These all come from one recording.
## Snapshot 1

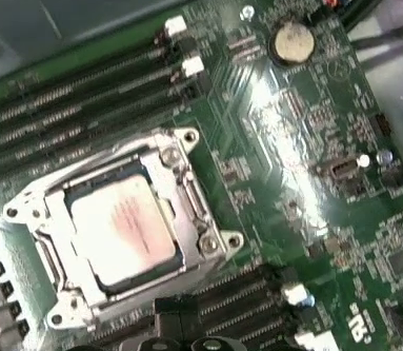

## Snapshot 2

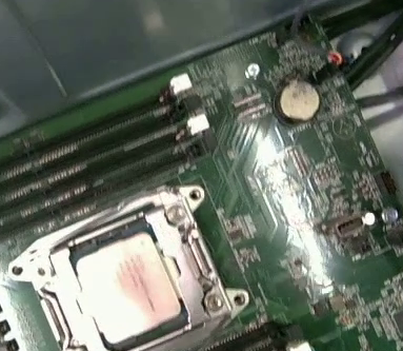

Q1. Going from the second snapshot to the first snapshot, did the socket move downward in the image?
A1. no

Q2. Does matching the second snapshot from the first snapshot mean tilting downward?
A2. no

